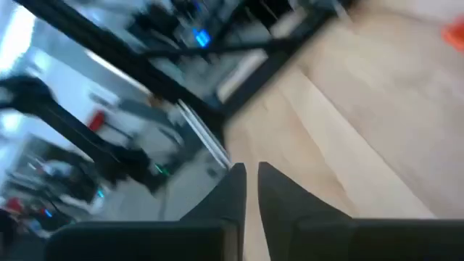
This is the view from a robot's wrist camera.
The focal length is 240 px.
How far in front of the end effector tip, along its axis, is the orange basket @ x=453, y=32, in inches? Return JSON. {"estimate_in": 3.7}
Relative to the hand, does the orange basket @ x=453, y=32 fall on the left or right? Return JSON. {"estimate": "right"}
